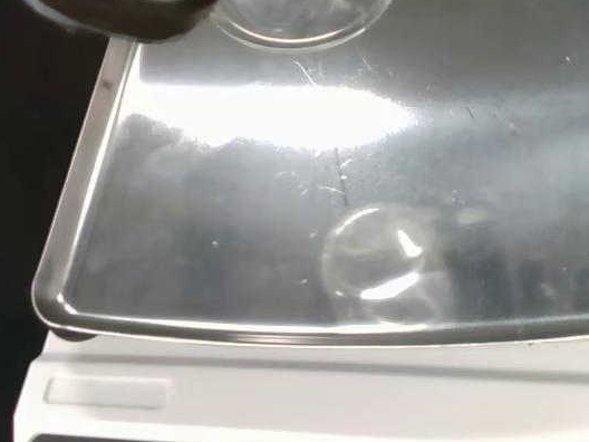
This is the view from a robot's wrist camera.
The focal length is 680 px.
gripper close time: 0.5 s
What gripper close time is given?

0.5 s

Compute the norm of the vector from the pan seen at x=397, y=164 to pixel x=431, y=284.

1.6 inches

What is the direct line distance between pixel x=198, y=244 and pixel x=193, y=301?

0.8 inches

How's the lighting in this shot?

It's bright, with a strong blown-out glare on the metal.

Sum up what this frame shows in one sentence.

A shiny metal tray-like surface with a raised rim sits on a white base, with a clear round object partly visible at the top edge and a dark blurry shape at the top left.

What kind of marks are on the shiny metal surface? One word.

Scratches

